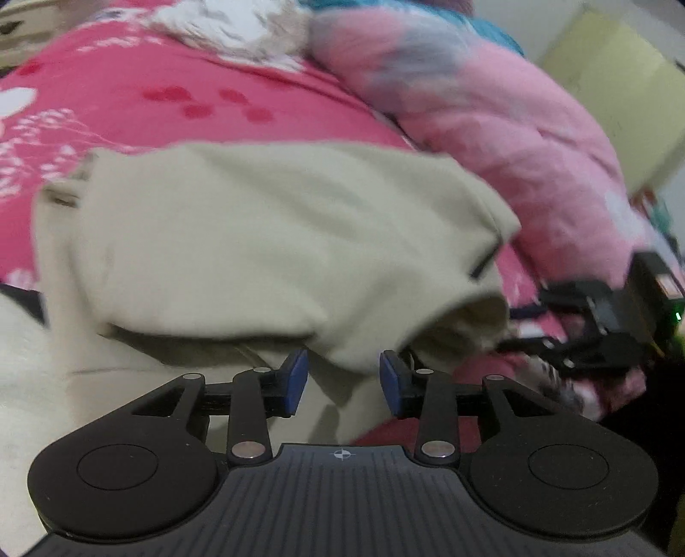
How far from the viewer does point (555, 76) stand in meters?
1.413

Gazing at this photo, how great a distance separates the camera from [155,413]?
7.6cm

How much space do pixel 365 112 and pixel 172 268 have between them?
555 mm

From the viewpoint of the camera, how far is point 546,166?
41.5cm

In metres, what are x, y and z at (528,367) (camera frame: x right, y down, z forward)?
(0.236, 0.110, 0.354)

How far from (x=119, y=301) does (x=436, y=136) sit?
0.561 m

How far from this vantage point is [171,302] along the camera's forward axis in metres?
0.156

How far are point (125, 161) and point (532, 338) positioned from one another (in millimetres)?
376

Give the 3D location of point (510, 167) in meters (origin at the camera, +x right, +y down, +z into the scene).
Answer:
(0.268, -0.185, 0.445)

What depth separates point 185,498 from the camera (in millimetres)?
45

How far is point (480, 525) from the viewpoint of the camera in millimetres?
41

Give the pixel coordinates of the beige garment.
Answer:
(274, 240)

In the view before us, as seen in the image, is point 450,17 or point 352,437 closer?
point 352,437

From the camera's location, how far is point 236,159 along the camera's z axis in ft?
0.689

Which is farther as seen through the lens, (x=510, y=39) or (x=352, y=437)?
(x=510, y=39)

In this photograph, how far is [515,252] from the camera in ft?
1.639

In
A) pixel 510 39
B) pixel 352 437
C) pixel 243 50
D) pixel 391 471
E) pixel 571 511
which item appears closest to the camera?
pixel 571 511

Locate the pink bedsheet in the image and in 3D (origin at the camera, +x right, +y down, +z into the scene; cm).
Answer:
(171, 94), at (-24.8, -26.8, 35.5)

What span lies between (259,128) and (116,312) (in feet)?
1.094

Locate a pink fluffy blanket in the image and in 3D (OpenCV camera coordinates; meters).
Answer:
(492, 120), at (0.258, -0.280, 0.465)
